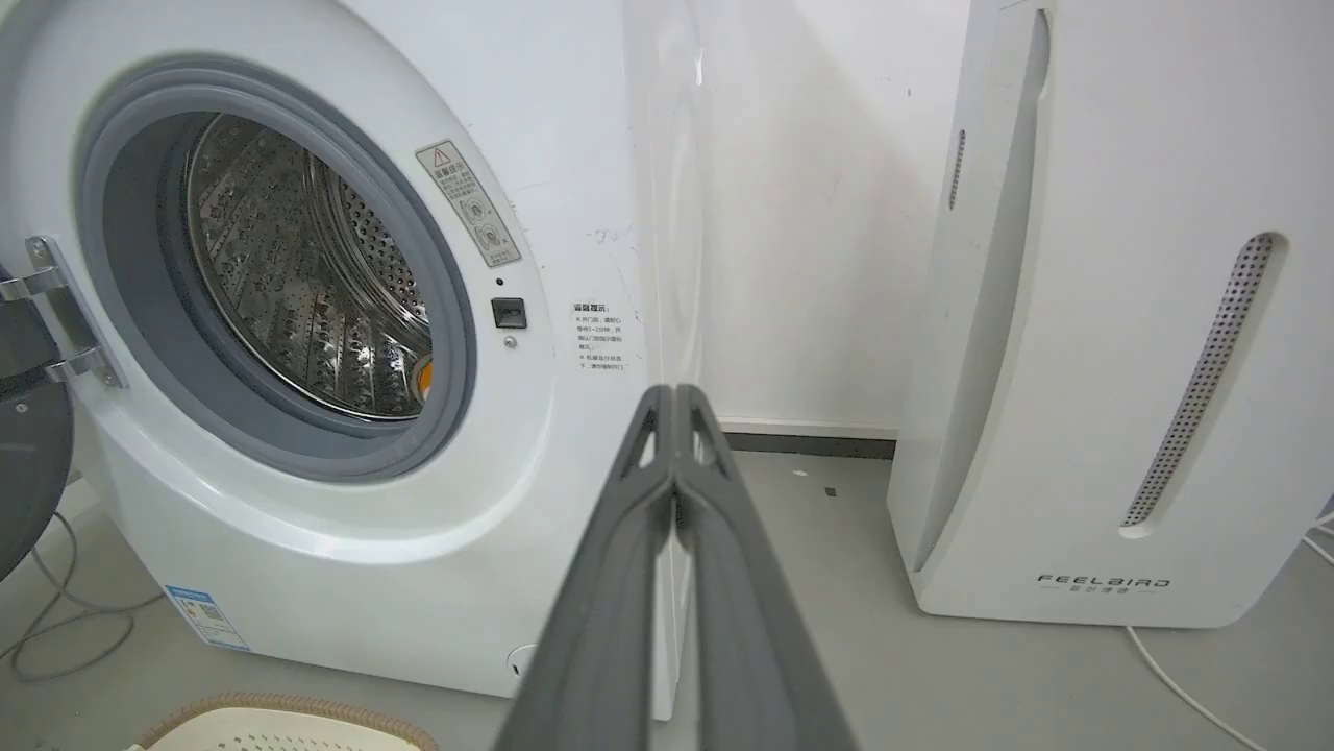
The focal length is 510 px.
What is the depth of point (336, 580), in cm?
50.5
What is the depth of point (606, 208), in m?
0.292
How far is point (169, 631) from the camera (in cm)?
68.1
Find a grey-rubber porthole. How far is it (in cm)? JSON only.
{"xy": [294, 431], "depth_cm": 49.2}
